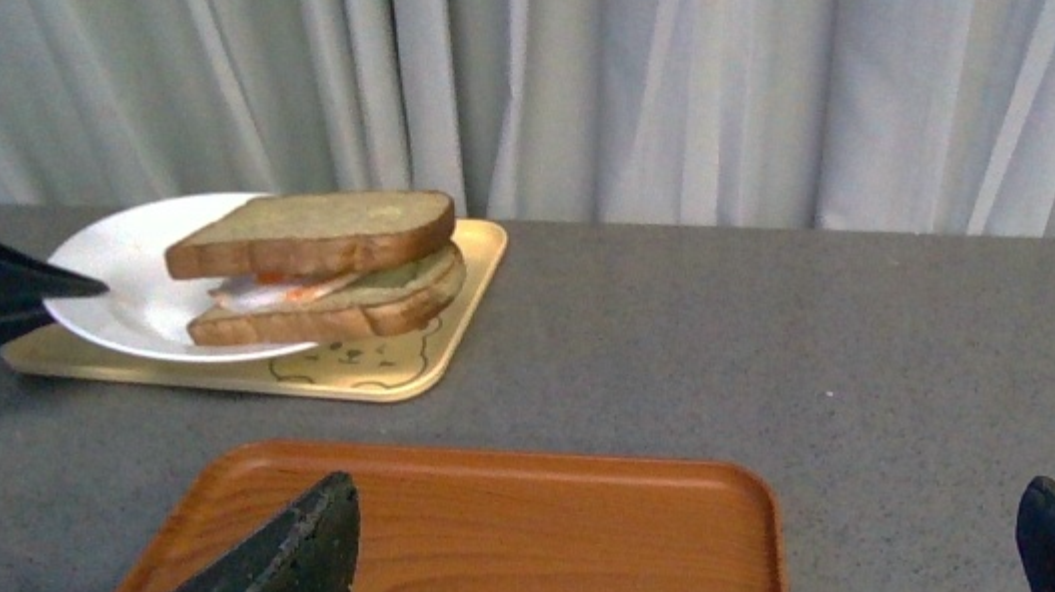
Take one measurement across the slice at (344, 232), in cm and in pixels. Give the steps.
Real size ≈ 15.9 cm
Opposite edges: (178, 240), (454, 228)
Size in the image = √((454 − 178)² + (240 − 228)²) = 276 px
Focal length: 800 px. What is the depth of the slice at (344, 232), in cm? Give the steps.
Distance = focal length × real size / size in the image = 800 × 15.9 / 276 = 46.1 cm
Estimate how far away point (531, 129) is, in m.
0.653
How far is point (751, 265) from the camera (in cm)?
62.6
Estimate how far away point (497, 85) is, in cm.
63.5
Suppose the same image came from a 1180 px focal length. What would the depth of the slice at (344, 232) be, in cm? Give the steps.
Distance = focal length × real size / size in the image = 1180 × 15.9 / 276 = 68.0 cm
